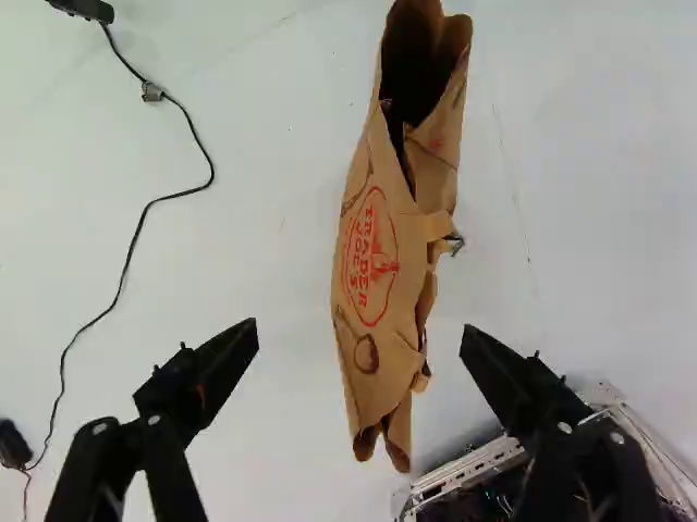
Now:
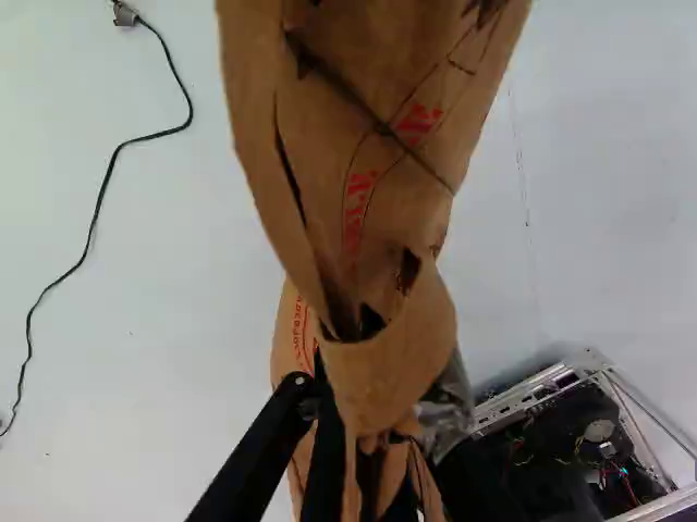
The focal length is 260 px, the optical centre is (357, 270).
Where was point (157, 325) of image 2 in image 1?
hidden
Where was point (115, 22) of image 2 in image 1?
[144, 97]
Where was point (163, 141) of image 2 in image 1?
[188, 199]
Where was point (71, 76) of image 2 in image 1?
[104, 144]
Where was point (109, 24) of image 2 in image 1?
[137, 99]
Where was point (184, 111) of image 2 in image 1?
[206, 171]
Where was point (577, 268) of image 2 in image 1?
[584, 300]
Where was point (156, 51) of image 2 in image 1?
[179, 121]
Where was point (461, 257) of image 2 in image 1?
[466, 293]
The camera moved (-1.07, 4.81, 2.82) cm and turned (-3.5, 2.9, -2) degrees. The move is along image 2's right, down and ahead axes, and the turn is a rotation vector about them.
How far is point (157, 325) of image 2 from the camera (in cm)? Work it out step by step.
In image 1: hidden, so can't triangulate
Depth by eye ≈ 62.0 cm
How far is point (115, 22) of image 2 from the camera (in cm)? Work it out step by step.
In image 1: (144, 97)
Lens distortion: too large to triangulate
Depth by eye ≈ 42.3 cm
